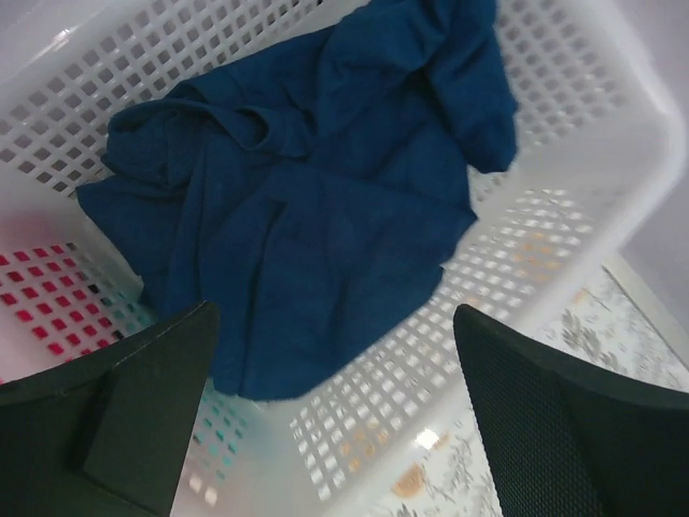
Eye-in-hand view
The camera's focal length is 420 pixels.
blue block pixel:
not in view
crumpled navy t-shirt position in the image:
[312, 194]
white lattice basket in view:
YES
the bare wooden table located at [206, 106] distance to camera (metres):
not in this picture
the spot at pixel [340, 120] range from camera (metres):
0.287
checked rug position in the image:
not visible
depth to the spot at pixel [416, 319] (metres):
0.277
